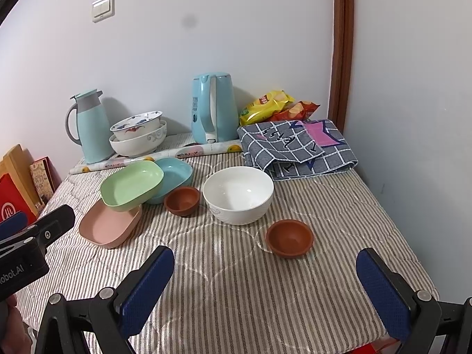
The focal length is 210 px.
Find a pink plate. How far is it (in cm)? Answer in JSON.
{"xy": [110, 224], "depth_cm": 35.2}
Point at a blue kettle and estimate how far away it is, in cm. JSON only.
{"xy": [214, 108], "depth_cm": 52.8}
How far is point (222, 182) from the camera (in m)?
0.40
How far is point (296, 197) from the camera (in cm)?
43.3
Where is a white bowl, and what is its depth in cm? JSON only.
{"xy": [238, 195], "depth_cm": 40.6}
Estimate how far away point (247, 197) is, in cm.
40.5
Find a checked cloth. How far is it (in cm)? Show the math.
Pixel: (296, 148)
Endpoints: (242, 155), (347, 142)
Apparent size = sqrt((347 - 242)^2 + (155 - 142)^2) = 106 px
Actual size ≈ 27.1 cm
Distance from the camera = focal length * actual size / apparent size = 210 * 27.1 / 106 = 53.7 cm
